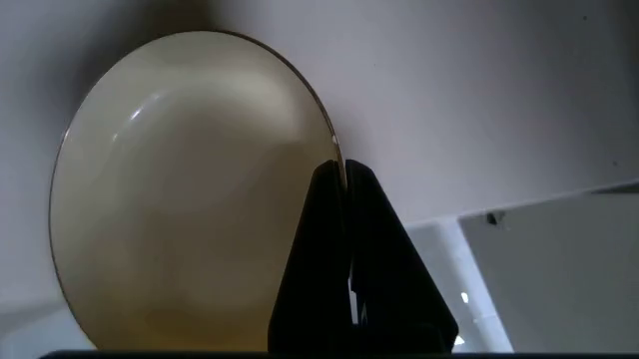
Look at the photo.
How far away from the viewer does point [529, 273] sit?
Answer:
14.7 inches, roughly.
